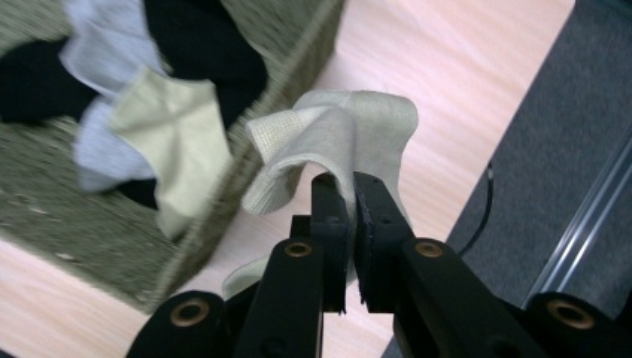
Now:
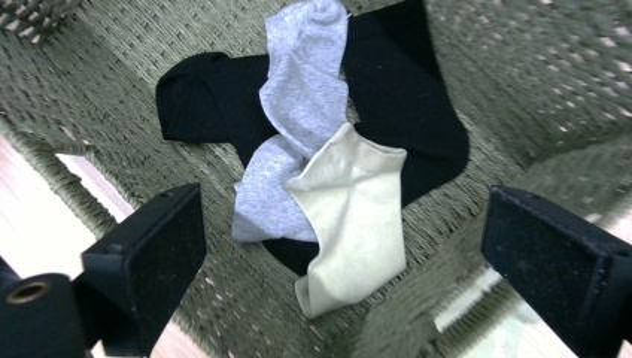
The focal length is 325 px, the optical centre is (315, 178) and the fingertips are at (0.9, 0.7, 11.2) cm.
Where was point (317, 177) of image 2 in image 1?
[131, 115]
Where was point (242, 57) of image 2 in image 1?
[61, 40]
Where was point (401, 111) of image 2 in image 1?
[202, 52]
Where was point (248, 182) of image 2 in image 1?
[82, 138]
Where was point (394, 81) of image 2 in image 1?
[190, 29]
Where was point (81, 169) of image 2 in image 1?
out of view
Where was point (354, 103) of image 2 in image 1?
[165, 56]
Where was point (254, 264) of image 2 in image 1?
[120, 214]
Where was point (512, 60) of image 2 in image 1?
out of view
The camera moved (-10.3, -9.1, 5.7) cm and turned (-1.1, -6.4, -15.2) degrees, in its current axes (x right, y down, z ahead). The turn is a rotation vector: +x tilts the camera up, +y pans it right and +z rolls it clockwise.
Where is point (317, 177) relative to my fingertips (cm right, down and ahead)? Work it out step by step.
Same point in image 1: (131, 115)
Lens distortion: small
Without the rotation = (131, 115) rotated by (1.1, 6.4, 15.2) degrees = (197, 73)
Disparity in x = 197 - 317 = -120 px
Pixels from centre = 197 - 315 = -118 px
Depth = (focal length * move right - pixels from centre * move ahead) / disparity = (325 * (-10.3) - (-118) * 5.7) / (-120) = (-3347.5 - (-672.6)) / (-120) = -2674.9 / (-120) = 22.3 cm
Right of the camera = (x - centre x) * depth / focal length = (317 - 315) * 22.3 / 325 = 0.1 cm
Down from the camera = (y - centre y) * depth / focal length = (177 - 178) * 22.3 / 325 = -0.1 cm
Offset = (right, down, depth) - fingertips = (0.1, -0.1, 22.3) - (0.9, 0.7, 11.2) = (-0.8, -0.8, 11.1) cm
Would closing now pinch that exact spot? no
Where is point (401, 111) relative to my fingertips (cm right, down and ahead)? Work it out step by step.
Same point in image 1: (202, 52)
Lens distortion: small
Without the rotation = (202, 52) rotated by (1.1, 6.4, 15.2) degrees = (277, 28)
Disparity in x = 277 - 401 = -124 px
Pixels from centre = 277 - 315 = -38 px
Depth = (focal length * move right - pixels from centre * move ahead) / disparity = (325 * (-10.3) - (-38) * 5.7) / (-124) = (-3347.5 - (-216.6)) / (-124) = -3130.9 / (-124) = 25.2 cm
Right of the camera = (x - centre x) * depth / focal length = (401 - 315) * 25.2 / 325 = 6.7 cm
Down from the camera = (y - centre y) * depth / focal length = (111 - 178) * 25.2 / 325 = -5.2 cm
Offset = (right, down, depth) - fingertips = (6.7, -5.2, 25.2) - (0.9, 0.7, 11.2) = (5.8, -5.9, 14.0) cm
Would closing now pinch that exact spot? no
